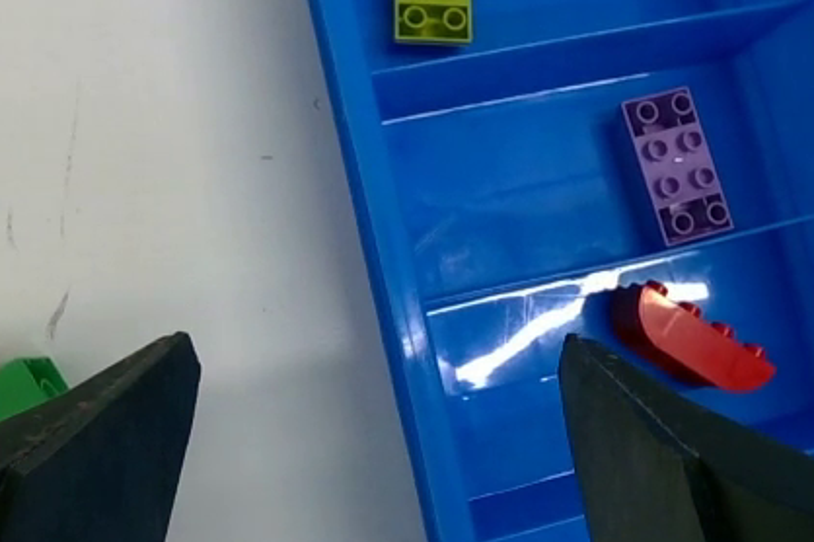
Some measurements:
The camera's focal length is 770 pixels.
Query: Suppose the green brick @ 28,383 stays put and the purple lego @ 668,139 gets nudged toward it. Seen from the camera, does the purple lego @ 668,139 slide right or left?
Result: Left
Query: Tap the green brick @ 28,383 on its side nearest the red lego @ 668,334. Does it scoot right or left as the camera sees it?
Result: Left
